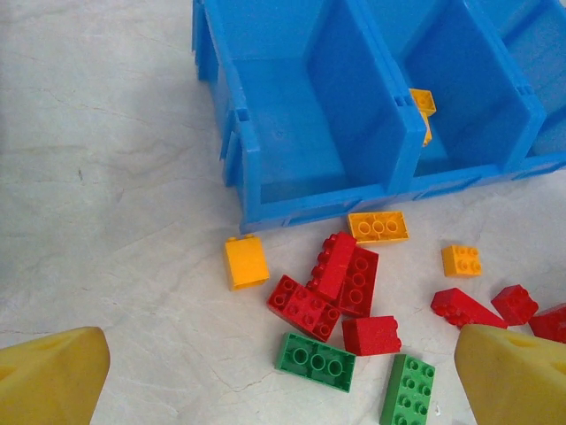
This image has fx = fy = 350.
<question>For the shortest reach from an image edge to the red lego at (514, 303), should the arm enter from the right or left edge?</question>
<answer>right</answer>
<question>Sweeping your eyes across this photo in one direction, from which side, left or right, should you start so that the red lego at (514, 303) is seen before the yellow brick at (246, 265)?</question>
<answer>right</answer>
